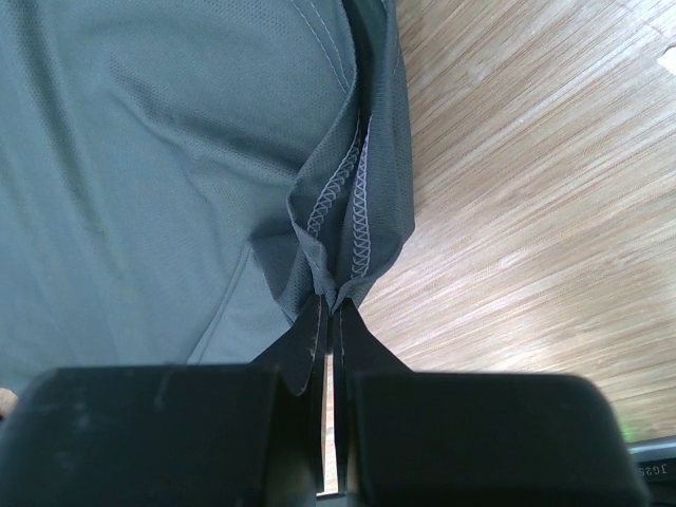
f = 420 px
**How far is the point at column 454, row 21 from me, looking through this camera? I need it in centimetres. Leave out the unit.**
13.3

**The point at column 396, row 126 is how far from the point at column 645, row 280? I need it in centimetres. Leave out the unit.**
11.3

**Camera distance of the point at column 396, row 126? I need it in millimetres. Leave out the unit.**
150

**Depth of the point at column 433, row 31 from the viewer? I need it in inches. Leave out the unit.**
5.4

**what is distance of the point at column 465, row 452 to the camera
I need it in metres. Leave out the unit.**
0.031

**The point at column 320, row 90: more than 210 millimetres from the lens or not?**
no

